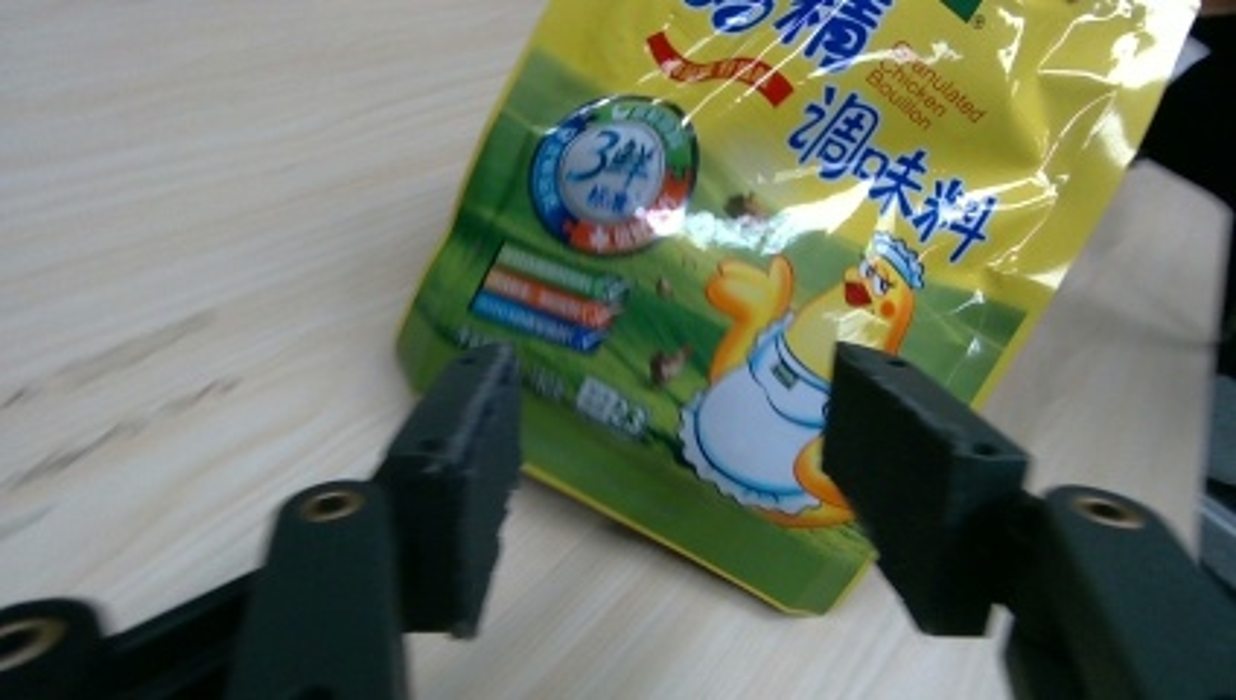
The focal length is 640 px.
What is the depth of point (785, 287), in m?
0.163
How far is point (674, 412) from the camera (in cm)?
16.6
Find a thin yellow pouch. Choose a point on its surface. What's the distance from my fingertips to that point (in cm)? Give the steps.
Where the fingertips would meet: pixel (672, 392), depth: about 11.4 cm
Thin yellow pouch: pixel (788, 176), depth: about 16.5 cm
Ahead = object depth - fingertip depth = 16.5 - 11.4 = 5.1 cm
Right of the fingertips: about 3.5 cm
Down from the fingertips: about -5.3 cm
Straight-line distance = sqrt(ahead^2 + right^2 + down^2) = sqrt(5.1^2 + 3.5^2 + (-5.3)^2) = 8.1 cm
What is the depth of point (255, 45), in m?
0.291
